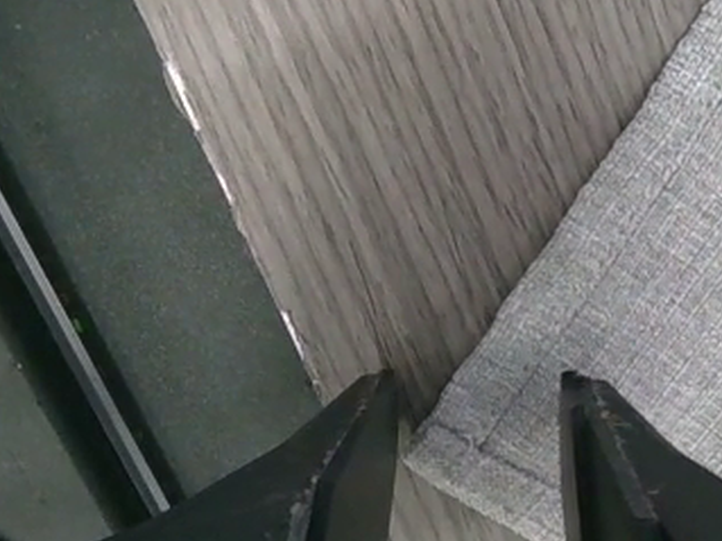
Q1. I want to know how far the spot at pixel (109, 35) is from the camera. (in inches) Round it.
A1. 6 inches

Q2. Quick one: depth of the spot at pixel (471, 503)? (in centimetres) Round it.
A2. 16 centimetres

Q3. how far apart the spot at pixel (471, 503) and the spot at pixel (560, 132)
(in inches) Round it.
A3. 3 inches

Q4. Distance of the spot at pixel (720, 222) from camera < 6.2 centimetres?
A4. No

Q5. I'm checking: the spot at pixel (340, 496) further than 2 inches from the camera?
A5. Yes

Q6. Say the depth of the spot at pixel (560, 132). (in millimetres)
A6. 141 millimetres

